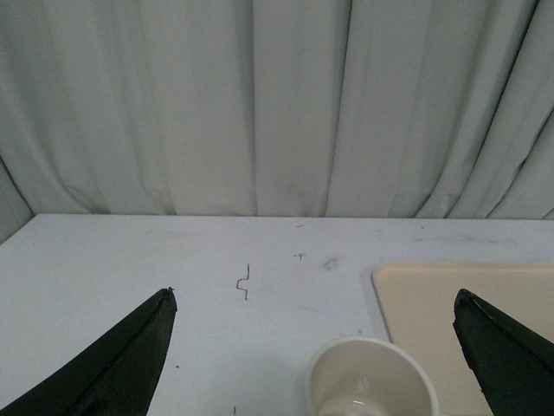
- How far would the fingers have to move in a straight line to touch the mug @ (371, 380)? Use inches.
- roughly 10.0 inches
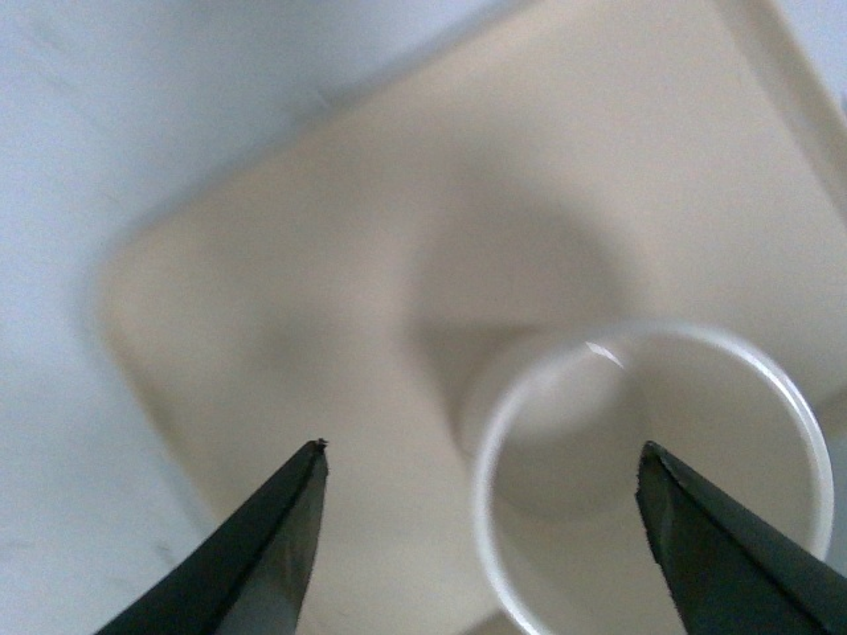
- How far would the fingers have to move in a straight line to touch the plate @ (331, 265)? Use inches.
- roughly 5.1 inches
